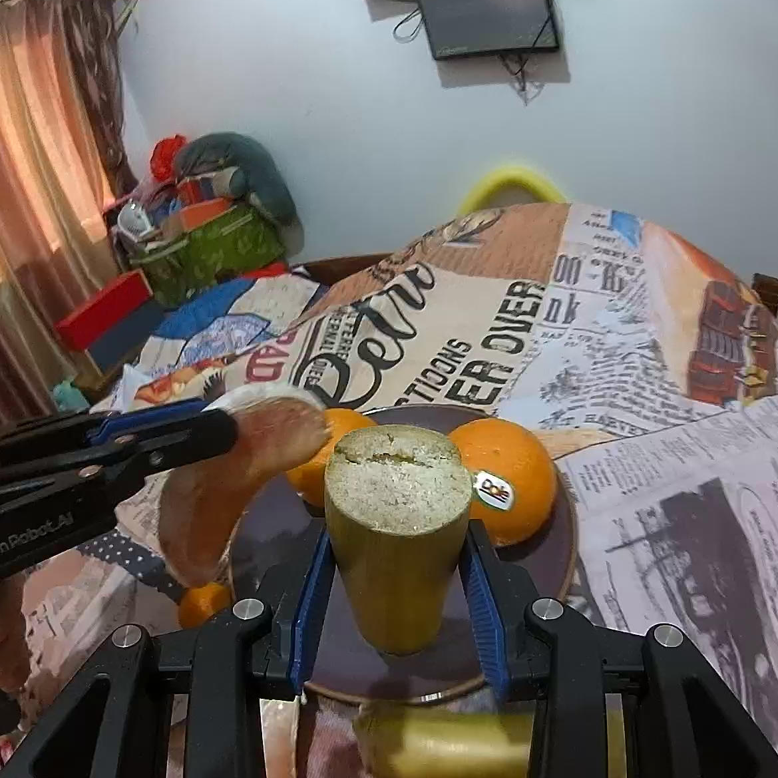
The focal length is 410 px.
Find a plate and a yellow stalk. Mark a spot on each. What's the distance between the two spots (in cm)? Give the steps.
Plate: at (561, 544), depth ≈ 19.2 cm
Yellow stalk: at (396, 530), depth ≈ 8.9 cm
Difference across the image ≈ 9.2 cm
Depth difference = 19.2 − 8.9 = 10.3 cm
Total distance = √(difference across the image² + depth difference²) = √(9.2² + 10.3²) = 13.8 cm
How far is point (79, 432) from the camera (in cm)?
14.7
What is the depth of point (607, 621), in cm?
16.4
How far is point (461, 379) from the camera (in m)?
0.344
